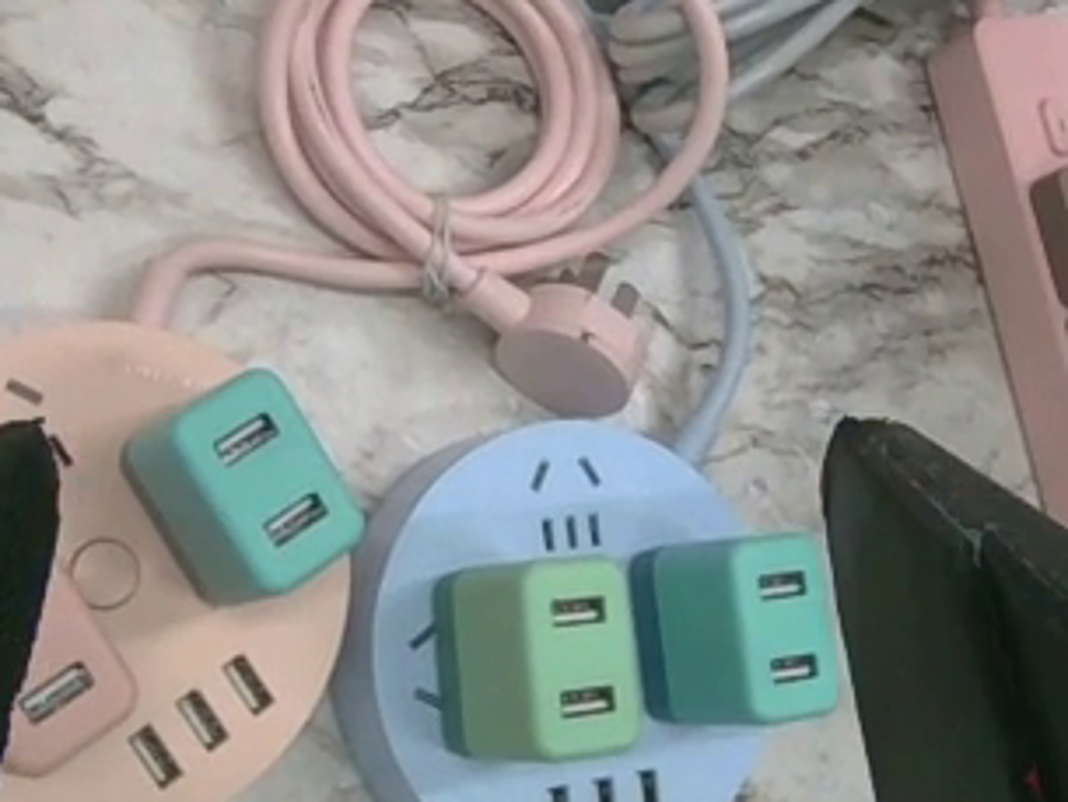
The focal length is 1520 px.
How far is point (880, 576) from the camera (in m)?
0.131
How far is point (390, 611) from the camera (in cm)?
33.9
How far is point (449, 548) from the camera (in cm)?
34.8
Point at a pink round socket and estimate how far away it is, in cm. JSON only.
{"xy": [225, 663], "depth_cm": 32.1}
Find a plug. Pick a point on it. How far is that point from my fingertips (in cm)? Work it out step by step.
Where the fingertips would meet: pixel (440, 453), depth ≈ 14.9 cm
Plug: pixel (236, 481), depth ≈ 28.5 cm
Forward = object depth - fingertip depth = 28.5 - 14.9 = 13.6 cm
Right of the fingertips ≈ -4.5 cm
Down from the fingertips ≈ 2.2 cm
Straight-line distance = √(forward² + right² + down²) = √(13.6² + (-4.5)² + 2.2²) = 14.5 cm
